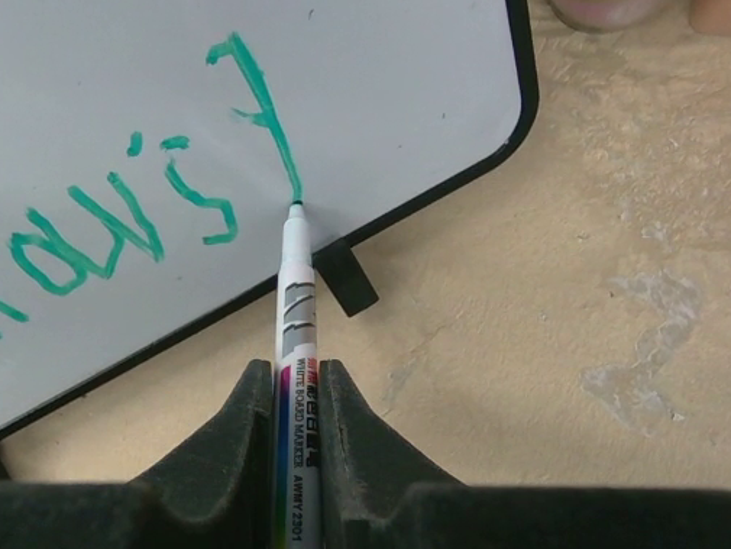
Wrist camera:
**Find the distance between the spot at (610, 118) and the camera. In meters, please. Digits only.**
0.246

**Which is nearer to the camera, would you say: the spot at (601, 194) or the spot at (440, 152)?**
spot at (440, 152)

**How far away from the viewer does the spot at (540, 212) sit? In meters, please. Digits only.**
0.242

